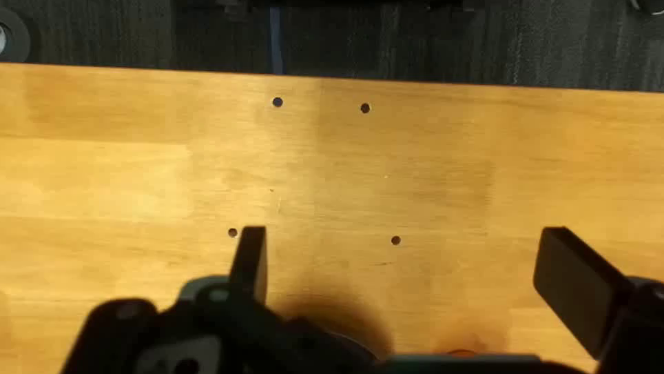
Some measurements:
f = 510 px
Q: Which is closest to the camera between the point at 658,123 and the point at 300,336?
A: The point at 300,336.
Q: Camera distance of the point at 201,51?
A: ~1.205 m.
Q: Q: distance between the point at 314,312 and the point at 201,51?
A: ~0.883 m.
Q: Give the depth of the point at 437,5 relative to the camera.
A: ~1.198 m.
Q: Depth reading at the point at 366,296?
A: ~0.506 m.
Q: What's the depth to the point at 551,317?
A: ~0.518 m.
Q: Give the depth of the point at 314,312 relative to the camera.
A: ~0.507 m.
